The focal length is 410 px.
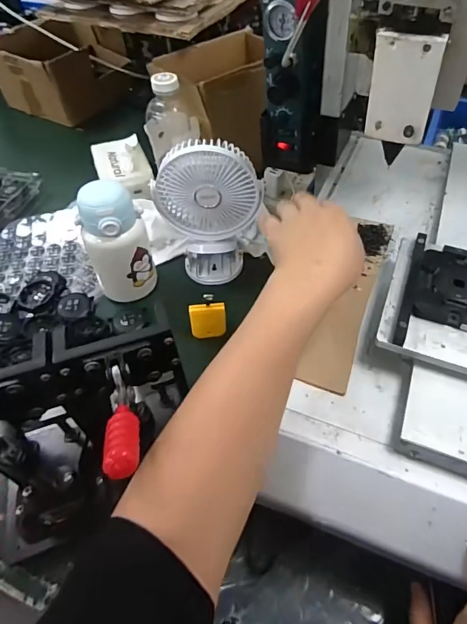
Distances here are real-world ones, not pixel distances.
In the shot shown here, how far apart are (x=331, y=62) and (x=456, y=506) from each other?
51.2 cm

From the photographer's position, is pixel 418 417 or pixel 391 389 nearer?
pixel 418 417

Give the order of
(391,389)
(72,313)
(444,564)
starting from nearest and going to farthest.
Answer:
1. (444,564)
2. (391,389)
3. (72,313)

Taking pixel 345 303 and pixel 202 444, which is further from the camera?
pixel 345 303

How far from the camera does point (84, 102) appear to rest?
0.973 m

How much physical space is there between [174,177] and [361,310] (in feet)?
1.083

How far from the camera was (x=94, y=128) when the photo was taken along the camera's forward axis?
102.0cm

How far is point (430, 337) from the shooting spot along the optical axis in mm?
364

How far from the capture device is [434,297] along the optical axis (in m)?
0.379

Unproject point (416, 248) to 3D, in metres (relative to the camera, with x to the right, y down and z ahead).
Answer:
(0.204, -0.073, 0.421)

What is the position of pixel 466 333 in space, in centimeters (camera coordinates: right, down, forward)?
(22.2, 1.8, 36.2)

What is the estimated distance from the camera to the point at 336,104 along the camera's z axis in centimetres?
52.4

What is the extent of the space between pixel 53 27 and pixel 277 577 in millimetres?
1273

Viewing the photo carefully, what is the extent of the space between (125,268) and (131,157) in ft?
0.942

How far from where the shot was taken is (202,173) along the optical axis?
0.583 metres

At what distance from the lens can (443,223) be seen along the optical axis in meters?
0.480

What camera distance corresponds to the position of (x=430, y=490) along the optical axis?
331mm

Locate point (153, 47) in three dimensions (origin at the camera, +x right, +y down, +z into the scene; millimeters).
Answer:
(-192, -671, 999)

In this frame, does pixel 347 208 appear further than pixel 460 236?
Yes

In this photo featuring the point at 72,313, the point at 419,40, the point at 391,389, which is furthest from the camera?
the point at 72,313

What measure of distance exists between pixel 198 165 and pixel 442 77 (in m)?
0.334

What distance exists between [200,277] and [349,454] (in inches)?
15.78

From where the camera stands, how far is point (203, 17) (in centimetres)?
70.4
